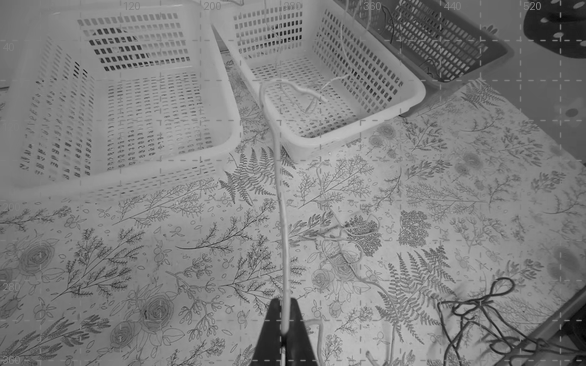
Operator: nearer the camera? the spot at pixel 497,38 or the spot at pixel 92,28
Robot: The spot at pixel 92,28, I think.
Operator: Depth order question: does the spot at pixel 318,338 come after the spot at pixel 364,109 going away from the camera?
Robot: no
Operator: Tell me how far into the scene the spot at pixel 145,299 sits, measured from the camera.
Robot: The camera is 26.7 cm from the spot at pixel 145,299.
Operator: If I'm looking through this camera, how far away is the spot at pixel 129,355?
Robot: 24.2 cm.
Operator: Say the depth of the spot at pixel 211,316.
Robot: It's 26.5 cm away.
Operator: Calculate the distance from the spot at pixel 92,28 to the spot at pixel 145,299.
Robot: Straight line: 44.7 cm.
